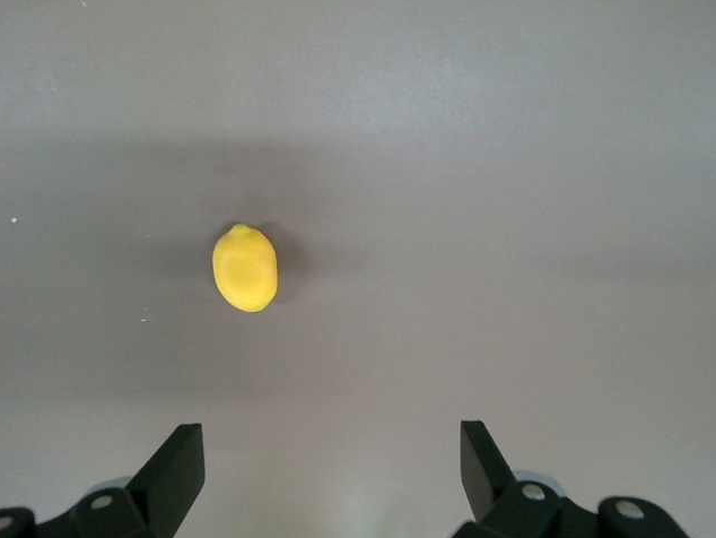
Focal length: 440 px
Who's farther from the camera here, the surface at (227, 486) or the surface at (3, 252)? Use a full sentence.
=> Comparing the surface at (227, 486) with the surface at (3, 252), the object at greater depth is the surface at (227, 486).
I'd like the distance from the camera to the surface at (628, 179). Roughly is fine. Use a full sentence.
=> From the viewpoint of this photo, the surface at (628, 179) is 465 millimeters away.
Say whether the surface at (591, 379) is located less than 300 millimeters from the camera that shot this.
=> no
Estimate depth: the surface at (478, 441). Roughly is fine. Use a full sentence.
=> The distance between the camera and the surface at (478, 441) comes out to 131 millimeters.
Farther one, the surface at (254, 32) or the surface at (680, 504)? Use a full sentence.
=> Between the surface at (254, 32) and the surface at (680, 504), the one lying at greater depth is the surface at (680, 504).
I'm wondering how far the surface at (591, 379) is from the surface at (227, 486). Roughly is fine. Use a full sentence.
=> Going straight from the surface at (227, 486) to the surface at (591, 379) covers 484 millimeters.
